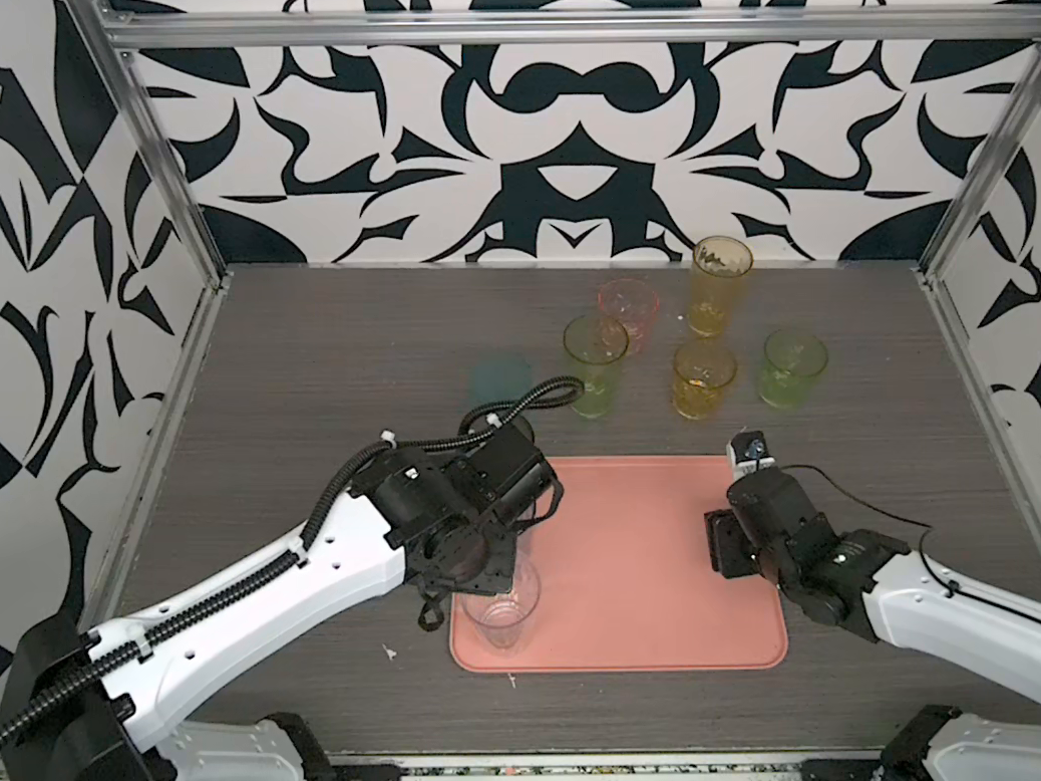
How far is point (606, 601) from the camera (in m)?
0.95
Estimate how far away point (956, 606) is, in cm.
54.9
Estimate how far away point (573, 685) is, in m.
0.83
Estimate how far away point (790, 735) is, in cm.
80.3
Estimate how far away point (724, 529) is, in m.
0.80
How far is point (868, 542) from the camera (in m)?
0.65
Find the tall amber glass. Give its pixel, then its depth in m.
(717, 286), 1.118 m
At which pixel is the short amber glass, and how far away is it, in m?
(700, 377), 1.078 m
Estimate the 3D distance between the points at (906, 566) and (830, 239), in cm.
77.3
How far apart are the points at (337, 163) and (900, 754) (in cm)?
100.8
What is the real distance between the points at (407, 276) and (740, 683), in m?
0.77
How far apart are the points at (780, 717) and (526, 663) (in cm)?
27.9
